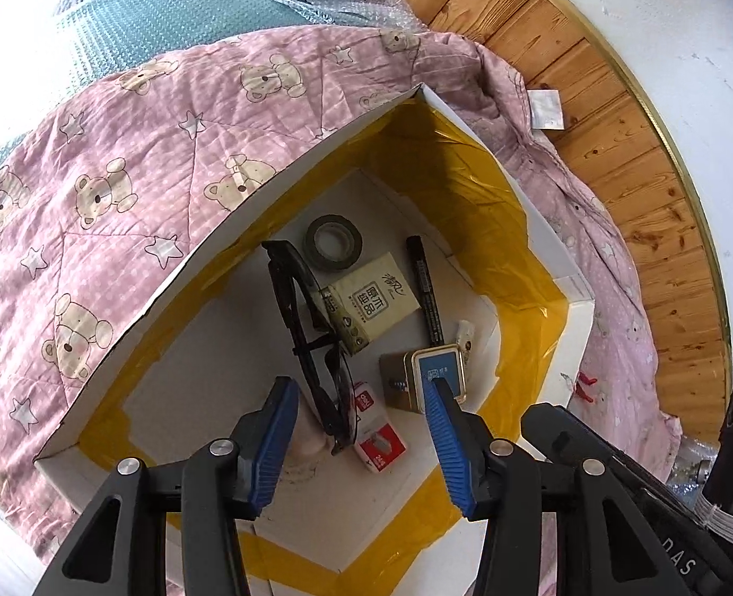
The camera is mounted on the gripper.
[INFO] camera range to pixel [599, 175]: 0.392 metres
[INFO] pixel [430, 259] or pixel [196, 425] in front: Pixel [196, 425]
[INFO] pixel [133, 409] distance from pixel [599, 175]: 0.629 metres
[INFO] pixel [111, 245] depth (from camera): 0.191 metres
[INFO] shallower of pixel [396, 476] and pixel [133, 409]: Pixel [133, 409]
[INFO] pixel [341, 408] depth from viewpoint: 0.220 metres
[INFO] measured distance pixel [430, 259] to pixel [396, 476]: 0.201 metres
